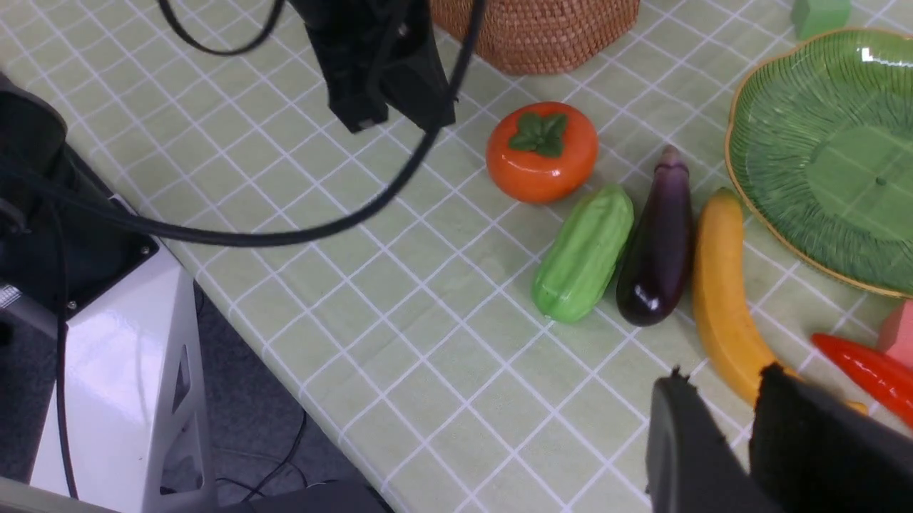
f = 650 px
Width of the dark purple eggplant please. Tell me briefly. Best guess: 1.7 inches.
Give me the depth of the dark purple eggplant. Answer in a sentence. Its depth is about 18.2 inches.
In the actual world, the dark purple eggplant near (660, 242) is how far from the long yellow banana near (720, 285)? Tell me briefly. approx 2.0 inches
